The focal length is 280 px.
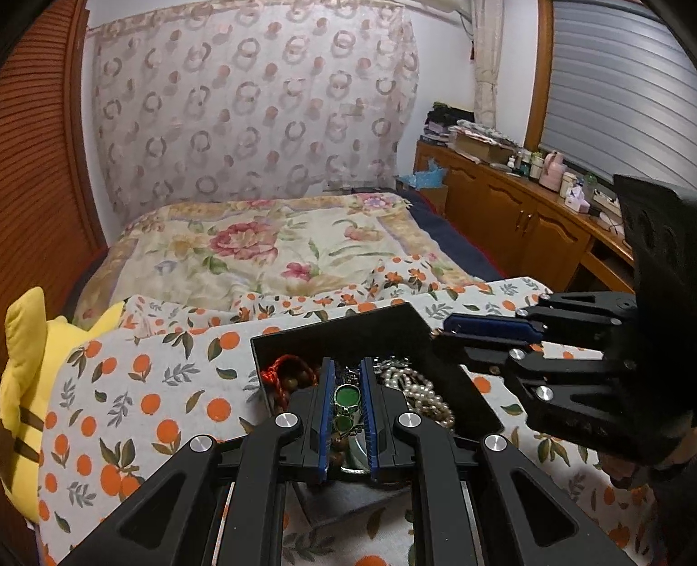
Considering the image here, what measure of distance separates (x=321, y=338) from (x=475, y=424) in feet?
0.417

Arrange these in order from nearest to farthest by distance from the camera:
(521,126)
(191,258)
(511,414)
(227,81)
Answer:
(511,414) < (191,258) < (227,81) < (521,126)

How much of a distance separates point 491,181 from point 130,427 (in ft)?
5.870

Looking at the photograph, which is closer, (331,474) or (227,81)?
(331,474)

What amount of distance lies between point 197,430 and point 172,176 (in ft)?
6.375

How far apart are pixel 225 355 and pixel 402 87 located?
84.56 inches

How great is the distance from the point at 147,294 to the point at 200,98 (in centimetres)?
145.3

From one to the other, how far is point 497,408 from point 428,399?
82 millimetres

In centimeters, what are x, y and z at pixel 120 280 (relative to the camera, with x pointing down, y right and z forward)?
(-1.8, -68.3, 63.2)

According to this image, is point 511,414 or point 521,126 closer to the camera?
point 511,414

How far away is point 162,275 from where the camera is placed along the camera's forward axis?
0.726 m

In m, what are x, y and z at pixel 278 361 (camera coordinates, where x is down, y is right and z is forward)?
(0.051, -0.045, 0.172)

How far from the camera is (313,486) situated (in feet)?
0.484

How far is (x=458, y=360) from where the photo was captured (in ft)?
0.443

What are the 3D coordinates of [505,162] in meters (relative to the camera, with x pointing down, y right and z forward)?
(-0.784, 0.999, 1.467)

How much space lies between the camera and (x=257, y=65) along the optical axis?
51.98 inches

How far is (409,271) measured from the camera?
679mm

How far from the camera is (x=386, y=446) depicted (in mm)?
71

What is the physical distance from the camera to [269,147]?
1705 mm

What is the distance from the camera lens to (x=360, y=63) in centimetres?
149.3

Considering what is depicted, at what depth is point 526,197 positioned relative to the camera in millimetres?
1211

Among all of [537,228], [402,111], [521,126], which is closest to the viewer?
[537,228]
